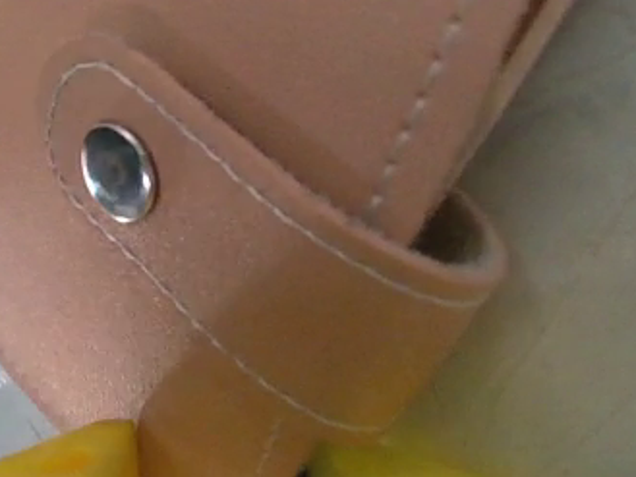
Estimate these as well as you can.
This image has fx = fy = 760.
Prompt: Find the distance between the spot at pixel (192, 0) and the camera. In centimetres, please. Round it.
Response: 6

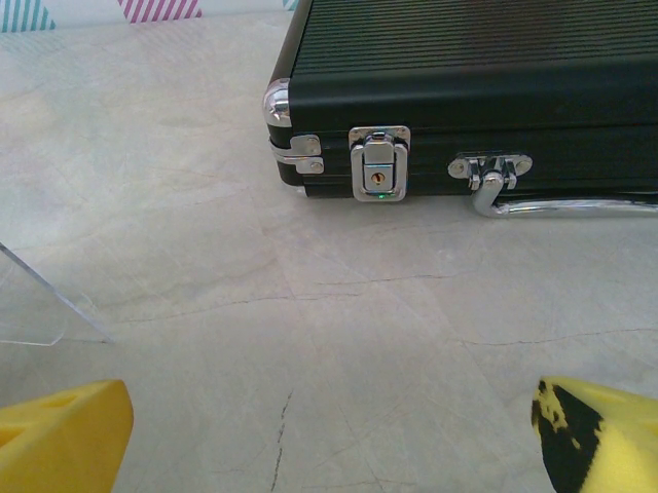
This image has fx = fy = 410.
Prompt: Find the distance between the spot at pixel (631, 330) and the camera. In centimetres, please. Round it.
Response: 16

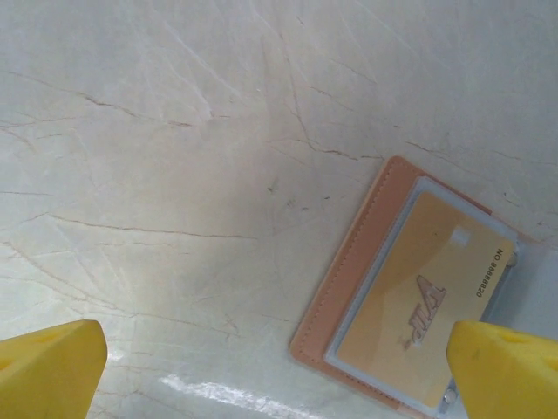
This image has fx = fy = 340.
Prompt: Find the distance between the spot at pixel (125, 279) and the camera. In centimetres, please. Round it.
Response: 15

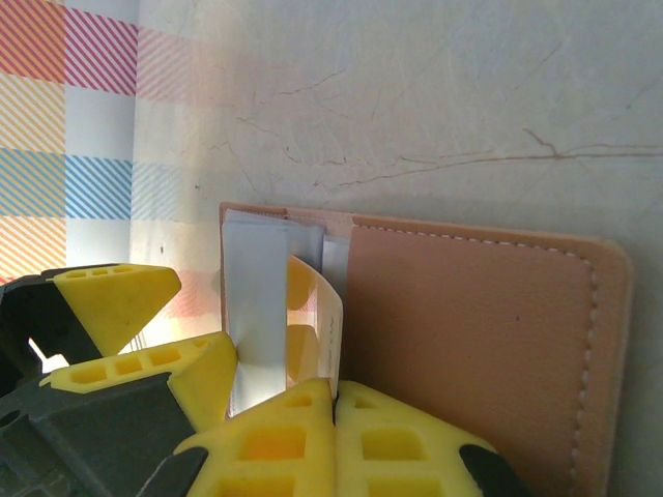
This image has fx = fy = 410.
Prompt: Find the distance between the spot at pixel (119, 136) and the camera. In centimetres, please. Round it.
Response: 54

